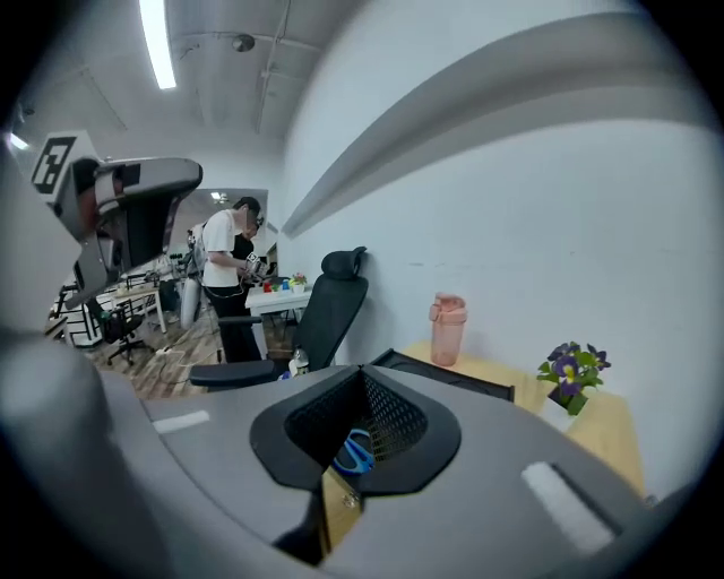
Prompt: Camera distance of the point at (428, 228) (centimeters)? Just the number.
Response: 52.3

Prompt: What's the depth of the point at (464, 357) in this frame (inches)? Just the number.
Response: 16.7

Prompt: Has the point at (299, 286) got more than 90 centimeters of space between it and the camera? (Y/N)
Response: Y

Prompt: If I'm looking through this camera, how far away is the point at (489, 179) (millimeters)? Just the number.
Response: 336

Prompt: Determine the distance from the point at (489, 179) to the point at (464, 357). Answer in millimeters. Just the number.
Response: 487

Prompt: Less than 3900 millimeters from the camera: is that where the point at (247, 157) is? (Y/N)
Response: Y

